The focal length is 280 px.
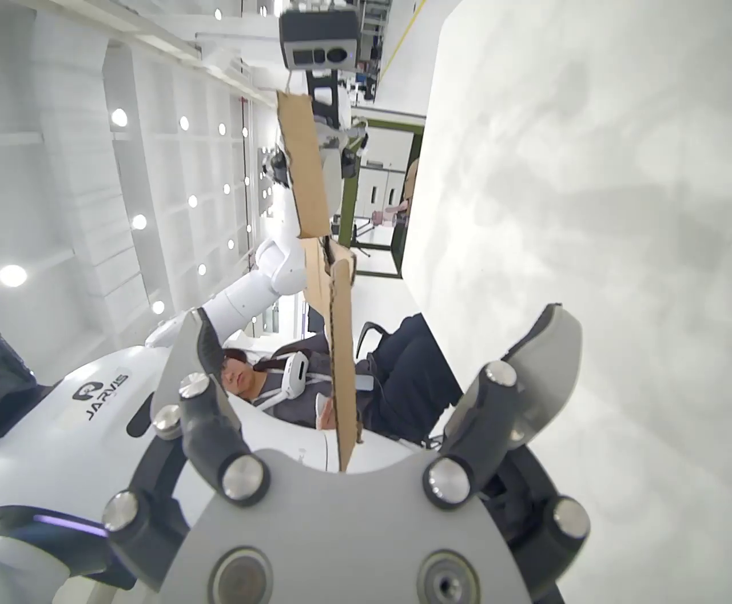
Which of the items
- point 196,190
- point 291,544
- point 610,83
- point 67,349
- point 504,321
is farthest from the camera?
point 196,190

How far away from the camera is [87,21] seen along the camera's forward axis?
2856mm

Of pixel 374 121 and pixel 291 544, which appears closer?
pixel 291 544

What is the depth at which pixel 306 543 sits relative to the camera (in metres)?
0.048

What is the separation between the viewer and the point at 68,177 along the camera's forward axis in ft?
10.938

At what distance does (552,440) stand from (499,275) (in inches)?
7.31

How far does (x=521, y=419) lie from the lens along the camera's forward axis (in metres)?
0.072

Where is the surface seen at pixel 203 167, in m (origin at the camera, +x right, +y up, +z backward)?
(-3.291, 2.567, -5.718)

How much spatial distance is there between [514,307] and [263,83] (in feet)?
25.266

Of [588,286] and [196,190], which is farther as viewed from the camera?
[196,190]

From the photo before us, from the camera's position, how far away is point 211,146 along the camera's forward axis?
5.883m

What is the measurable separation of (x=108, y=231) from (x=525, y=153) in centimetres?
549.8

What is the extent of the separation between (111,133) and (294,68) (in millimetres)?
5547

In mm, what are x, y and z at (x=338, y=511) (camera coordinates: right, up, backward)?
(-4, -46, -53)

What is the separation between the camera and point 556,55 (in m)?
0.243

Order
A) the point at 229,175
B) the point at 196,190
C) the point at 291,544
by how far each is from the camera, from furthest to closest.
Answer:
1. the point at 229,175
2. the point at 196,190
3. the point at 291,544

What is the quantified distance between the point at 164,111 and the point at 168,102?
0.202m

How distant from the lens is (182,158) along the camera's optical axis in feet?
16.838

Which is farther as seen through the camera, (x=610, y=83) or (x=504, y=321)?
(x=504, y=321)

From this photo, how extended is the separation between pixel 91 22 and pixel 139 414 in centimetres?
528.7

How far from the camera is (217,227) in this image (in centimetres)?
637.5

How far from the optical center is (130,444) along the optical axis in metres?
0.311

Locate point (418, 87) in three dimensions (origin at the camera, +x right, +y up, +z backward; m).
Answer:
(0.551, 1.777, -2.350)
